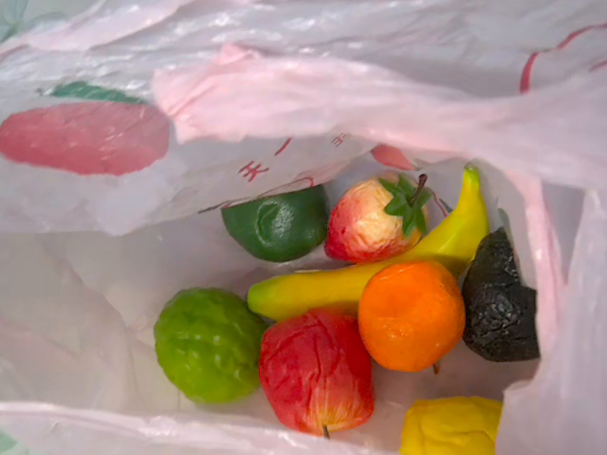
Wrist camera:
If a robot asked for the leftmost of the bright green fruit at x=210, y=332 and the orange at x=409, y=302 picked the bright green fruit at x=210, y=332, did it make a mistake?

No

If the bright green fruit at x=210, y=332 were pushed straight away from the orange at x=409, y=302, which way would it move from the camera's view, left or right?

Left

